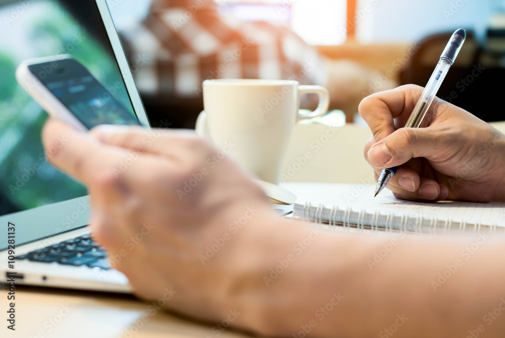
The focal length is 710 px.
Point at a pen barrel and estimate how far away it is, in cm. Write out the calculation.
Pixel: (428, 94)
Opposite edges: (411, 127), (447, 59)
Size in pixels = √((447 - 411)² + (127 - 59)²) = 77 px
Real size ≈ 6.4 cm
Depth = focal length × real size / size in pixels = 710 × 6.4 / 77 = 59.0 cm
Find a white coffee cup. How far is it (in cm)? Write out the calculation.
Pixel: (255, 120)
Opposite edges: (197, 126), (327, 111)
Size in pixels = √((327 - 197)² + (126 - 111)²) = 131 px
Real size ≈ 11.4 cm
Depth = focal length × real size / size in pixels = 710 × 11.4 / 131 = 61.8 cm
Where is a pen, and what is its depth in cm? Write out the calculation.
Pixel: (428, 95)
Opposite edges: (375, 195), (463, 30)
Size in pixels = √((463 - 375)² + (195 - 30)²) = 187 px
Real size ≈ 15.5 cm
Depth = focal length × real size / size in pixels = 710 × 15.5 / 187 = 58.9 cm
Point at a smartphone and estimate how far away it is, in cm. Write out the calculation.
Pixel: (71, 92)
Opposite edges: (19, 65), (139, 125)
Size in pixels = √((139 - 19)² + (125 - 65)²) = 134 px
Real size ≈ 8.0 cm
Depth = focal length × real size / size in pixels = 710 × 8.0 / 134 = 42.4 cm
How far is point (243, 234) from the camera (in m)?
0.36
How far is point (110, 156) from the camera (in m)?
0.36
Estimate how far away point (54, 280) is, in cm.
39.7
